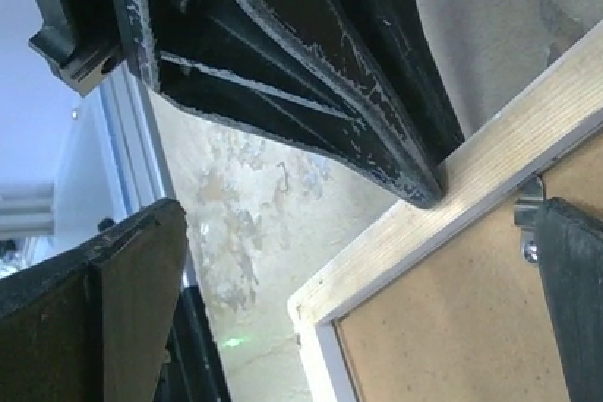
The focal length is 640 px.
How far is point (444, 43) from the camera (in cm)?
19.8
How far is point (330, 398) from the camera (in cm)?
21.8
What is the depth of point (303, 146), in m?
0.17
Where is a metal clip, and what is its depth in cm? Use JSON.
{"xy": [530, 201], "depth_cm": 15.6}
